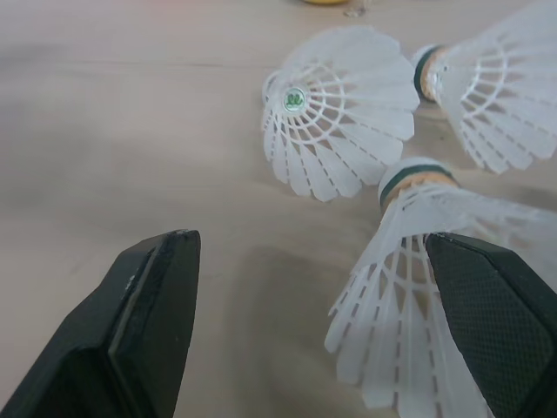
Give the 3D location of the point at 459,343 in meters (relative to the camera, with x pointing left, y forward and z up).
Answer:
(-0.043, 0.081, -0.032)

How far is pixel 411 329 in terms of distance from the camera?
0.10 metres

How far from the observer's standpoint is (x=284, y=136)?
0.493ft

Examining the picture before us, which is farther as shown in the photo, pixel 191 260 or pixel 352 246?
pixel 352 246

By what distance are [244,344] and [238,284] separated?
0.072 ft

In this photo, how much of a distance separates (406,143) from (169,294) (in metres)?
0.14

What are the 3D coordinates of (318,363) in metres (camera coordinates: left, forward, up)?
(-0.011, 0.097, -0.044)

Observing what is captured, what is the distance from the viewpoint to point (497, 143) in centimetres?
15.0

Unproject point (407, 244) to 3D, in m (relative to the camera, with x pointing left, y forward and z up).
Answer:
(-0.041, 0.110, -0.011)

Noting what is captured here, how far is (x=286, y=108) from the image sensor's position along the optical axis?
153mm

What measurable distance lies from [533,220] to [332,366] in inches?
3.24

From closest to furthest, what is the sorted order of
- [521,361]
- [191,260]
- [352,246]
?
[521,361]
[191,260]
[352,246]

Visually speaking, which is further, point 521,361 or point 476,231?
point 476,231

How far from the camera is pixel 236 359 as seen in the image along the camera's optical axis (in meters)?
0.10

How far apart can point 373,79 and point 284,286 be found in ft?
0.32

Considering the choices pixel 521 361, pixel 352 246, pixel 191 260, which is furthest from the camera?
pixel 352 246

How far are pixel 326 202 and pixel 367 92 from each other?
5.2 centimetres

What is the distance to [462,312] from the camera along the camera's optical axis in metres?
0.08

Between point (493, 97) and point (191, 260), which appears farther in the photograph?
point (493, 97)

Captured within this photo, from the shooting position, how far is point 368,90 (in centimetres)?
15.0

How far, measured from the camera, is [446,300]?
88mm

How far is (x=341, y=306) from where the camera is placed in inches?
4.24

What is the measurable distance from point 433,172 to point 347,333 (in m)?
0.06
